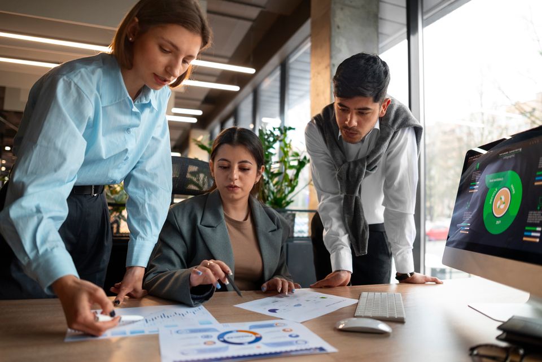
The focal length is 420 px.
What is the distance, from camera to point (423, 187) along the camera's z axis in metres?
3.16

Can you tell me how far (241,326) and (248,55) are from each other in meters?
6.17

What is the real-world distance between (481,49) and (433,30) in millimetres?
651

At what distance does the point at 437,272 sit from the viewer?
3.08 m

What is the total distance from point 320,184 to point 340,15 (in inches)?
103

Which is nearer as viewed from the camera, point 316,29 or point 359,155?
point 359,155

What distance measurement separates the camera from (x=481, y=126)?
8.62 feet

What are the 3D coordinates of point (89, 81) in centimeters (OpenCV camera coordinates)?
(-40, -22, 91)

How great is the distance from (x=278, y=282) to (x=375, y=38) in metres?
3.24

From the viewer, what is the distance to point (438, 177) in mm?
3027

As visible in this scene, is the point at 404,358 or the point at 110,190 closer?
the point at 404,358

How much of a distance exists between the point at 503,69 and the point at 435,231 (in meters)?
1.20

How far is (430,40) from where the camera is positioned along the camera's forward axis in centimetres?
321

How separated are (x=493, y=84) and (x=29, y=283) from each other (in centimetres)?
262

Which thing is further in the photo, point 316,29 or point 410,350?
point 316,29

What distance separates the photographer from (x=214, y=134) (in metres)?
10.8

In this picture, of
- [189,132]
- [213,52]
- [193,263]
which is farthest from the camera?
[189,132]

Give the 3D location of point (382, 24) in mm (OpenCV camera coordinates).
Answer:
(1038, -1455, 3879)

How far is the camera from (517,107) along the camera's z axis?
239cm

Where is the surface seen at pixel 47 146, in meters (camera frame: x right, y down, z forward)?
(-0.41, -0.06, 0.77)

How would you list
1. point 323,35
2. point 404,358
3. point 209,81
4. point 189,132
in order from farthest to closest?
1. point 189,132
2. point 209,81
3. point 323,35
4. point 404,358

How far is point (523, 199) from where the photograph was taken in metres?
0.90

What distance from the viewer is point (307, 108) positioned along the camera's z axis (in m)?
5.04
